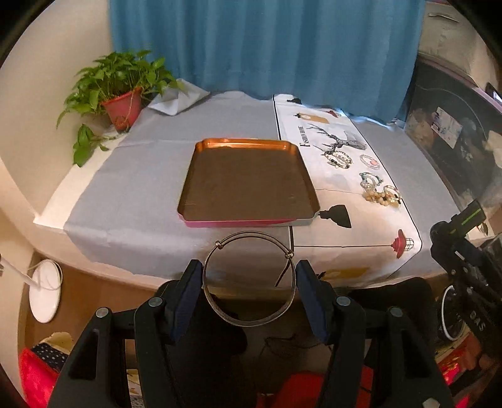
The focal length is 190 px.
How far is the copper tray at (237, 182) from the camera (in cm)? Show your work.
Physical size ≈ 25.7 cm
Opposite edges: (184, 183), (310, 180)
Size in the image = sqrt((310 - 184)^2 + (183 - 180)^2) = 126 px
Distance = focal length * physical size / size in the image = 190 * 25.7 / 126 = 38.8 cm
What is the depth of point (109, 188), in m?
0.371
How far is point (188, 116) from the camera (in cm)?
58.5
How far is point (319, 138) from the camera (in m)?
0.523
